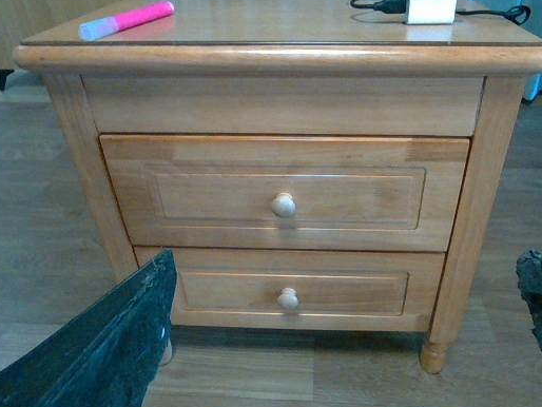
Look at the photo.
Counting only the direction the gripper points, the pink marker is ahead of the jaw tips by thirty-one centimetres.
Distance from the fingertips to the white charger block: thirty-seven centimetres.
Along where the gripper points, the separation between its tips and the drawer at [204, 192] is thirty centimetres.
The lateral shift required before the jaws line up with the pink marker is twenty centimetres left.
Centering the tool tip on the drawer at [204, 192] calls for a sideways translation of twelve centimetres left.
